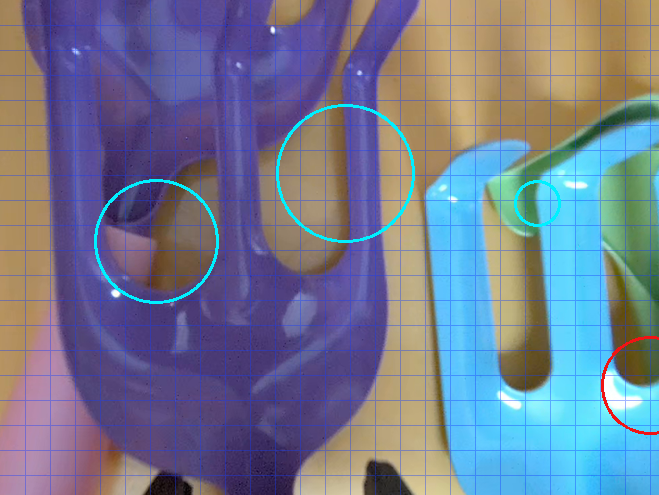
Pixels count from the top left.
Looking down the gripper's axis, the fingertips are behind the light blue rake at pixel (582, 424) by 14 millimeters.
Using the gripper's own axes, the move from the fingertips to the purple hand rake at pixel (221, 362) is 10 millimeters left, 31 millimeters up and 0 millimeters forward.
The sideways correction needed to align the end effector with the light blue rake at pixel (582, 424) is 73 millimeters right.
